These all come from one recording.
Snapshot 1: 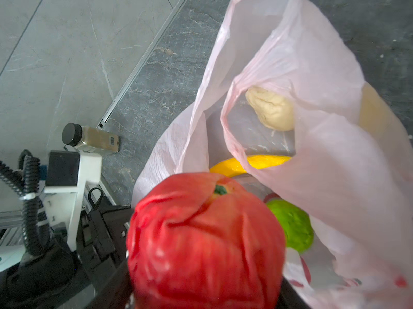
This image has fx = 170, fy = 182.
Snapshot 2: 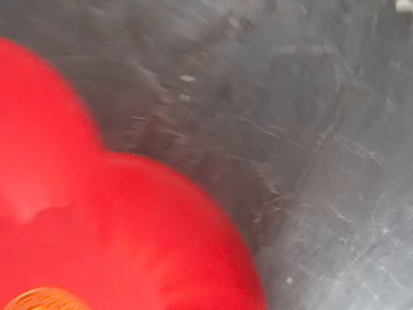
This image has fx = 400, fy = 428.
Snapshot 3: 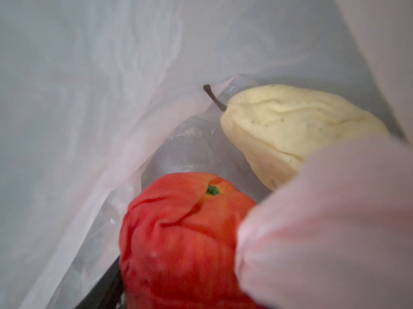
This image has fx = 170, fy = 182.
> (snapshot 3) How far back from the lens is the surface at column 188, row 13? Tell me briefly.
Roughly 17.1 centimeters from the viewpoint.
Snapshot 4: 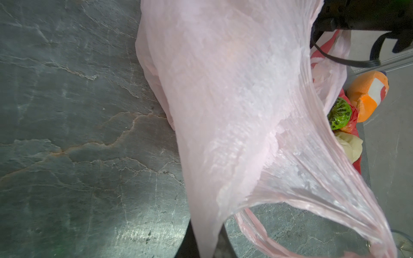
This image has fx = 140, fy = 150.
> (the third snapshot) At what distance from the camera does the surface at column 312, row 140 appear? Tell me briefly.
It's roughly 9.7 centimeters from the lens.
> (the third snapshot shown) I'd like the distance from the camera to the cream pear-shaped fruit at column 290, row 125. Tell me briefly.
Approximately 9.9 centimeters.
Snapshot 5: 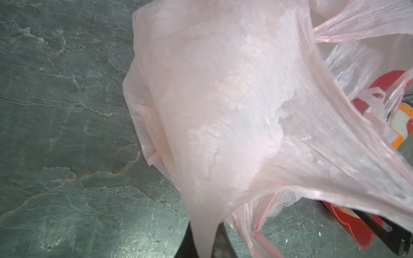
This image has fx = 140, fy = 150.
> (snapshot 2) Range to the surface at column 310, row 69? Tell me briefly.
Looks like 15.7 centimeters.
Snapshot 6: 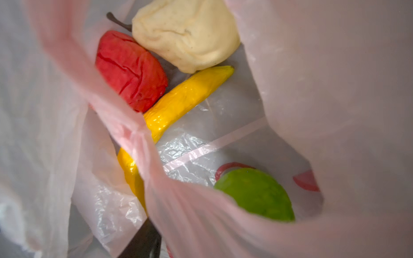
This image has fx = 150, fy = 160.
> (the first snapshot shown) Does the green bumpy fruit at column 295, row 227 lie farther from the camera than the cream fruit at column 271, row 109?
No.
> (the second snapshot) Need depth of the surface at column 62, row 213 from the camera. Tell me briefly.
Roughly 19.0 centimeters from the viewpoint.
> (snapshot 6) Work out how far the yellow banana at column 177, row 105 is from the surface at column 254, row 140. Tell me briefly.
That's roughly 9.1 centimeters.
